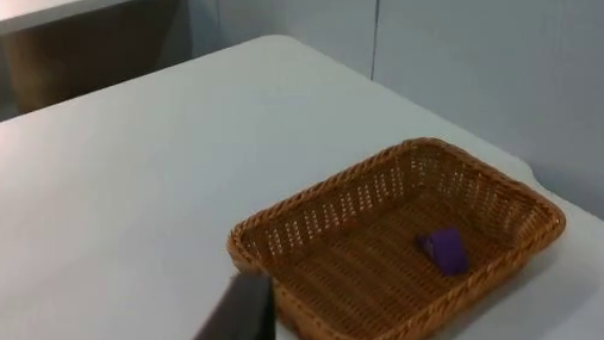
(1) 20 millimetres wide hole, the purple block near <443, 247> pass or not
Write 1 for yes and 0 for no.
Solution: 0
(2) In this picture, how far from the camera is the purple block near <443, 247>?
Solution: 714 millimetres.
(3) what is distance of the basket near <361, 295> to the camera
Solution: 684 millimetres.
